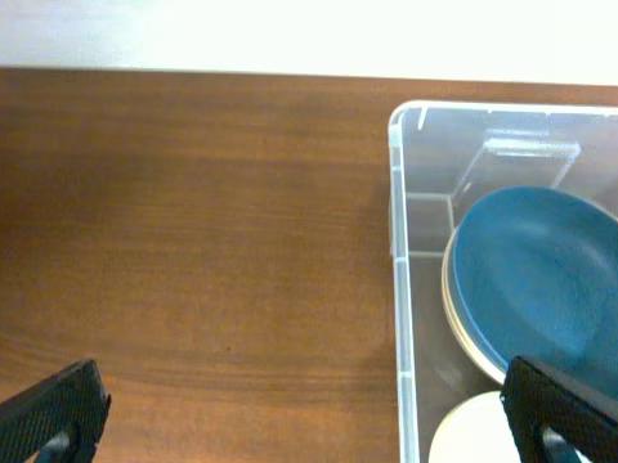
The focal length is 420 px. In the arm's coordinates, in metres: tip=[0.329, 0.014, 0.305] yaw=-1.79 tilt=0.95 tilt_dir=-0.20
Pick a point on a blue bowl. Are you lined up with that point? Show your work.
Blue bowl: at (563, 293)
Spot straight below the gripper: (315, 436)
Gap right in the image ≈ 0.240 m
Gap up in the image ≈ 0.123 m
Image right, in the arm's axes = (cos(yaw), sin(yaw)) = (cos(-1.79), sin(-1.79)) = (-0.217, -0.976)
Image up, in the arm's axes = (-sin(yaw), cos(yaw)) = (0.976, -0.217)
Move = gap right · image right + gap up · image up = 0.240 · (-0.217, -0.976) + 0.123 · (0.976, -0.217) = (0.068, -0.261) m
Goal = tip + move = (0.329, 0.014) + (0.068, -0.261) = (0.397, -0.247) m
Distance to move = √(0.068² + (-0.261)²) = 0.270 m
Lined up (within 0.02 m)? 0.270 ≥ 0.02, so no
